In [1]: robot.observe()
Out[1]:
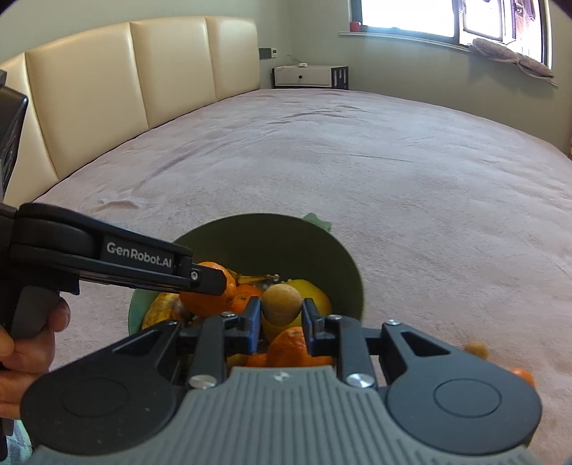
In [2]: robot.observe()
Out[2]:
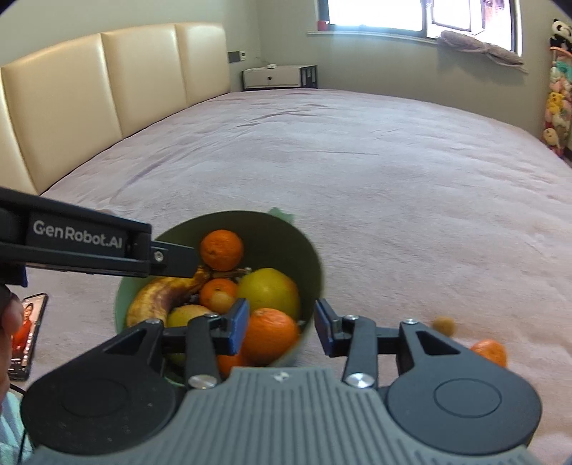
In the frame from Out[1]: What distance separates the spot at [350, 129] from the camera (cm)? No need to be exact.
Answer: Roughly 72 cm from the viewpoint.
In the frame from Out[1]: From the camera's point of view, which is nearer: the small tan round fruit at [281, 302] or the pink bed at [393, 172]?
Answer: Pretty sure it's the small tan round fruit.
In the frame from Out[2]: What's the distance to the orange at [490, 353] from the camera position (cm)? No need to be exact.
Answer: The depth is 16 cm.
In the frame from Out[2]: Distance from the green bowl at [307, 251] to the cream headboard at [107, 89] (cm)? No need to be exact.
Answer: Just about 109 cm.
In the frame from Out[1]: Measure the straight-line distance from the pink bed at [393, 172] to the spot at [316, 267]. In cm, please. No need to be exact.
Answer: Somewhere around 34 cm.
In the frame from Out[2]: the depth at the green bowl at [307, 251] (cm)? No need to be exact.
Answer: Depth: 24 cm.
